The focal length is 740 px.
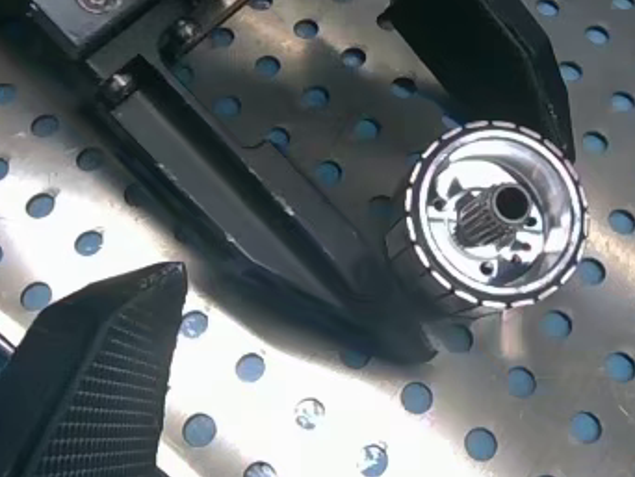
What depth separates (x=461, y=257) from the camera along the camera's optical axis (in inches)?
5.87

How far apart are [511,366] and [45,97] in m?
0.126

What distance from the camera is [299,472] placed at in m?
0.144

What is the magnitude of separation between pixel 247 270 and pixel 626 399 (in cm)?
8.5

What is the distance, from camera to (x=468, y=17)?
0.516ft

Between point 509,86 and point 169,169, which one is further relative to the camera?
point 509,86

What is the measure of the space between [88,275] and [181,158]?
4.6 cm

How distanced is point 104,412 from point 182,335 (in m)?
0.076

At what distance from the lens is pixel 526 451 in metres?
0.147

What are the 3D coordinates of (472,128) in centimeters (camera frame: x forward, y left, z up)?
(15.1, -3.2, 2.3)

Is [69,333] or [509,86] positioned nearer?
[69,333]

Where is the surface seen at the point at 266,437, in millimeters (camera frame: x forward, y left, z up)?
(146, 10, -38)

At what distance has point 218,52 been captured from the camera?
18.8cm

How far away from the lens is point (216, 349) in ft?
0.500

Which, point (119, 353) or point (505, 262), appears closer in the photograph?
point (119, 353)

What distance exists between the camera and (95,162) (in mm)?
172

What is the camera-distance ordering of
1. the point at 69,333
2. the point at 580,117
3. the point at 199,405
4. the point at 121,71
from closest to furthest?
the point at 69,333, the point at 121,71, the point at 199,405, the point at 580,117

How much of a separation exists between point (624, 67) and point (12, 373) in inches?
6.74

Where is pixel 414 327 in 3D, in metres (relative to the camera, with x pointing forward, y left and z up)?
(0.144, -0.019, -0.017)

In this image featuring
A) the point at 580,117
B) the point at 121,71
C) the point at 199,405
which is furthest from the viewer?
the point at 580,117

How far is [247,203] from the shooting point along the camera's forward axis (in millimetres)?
130

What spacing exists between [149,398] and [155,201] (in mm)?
82

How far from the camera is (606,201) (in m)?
0.171
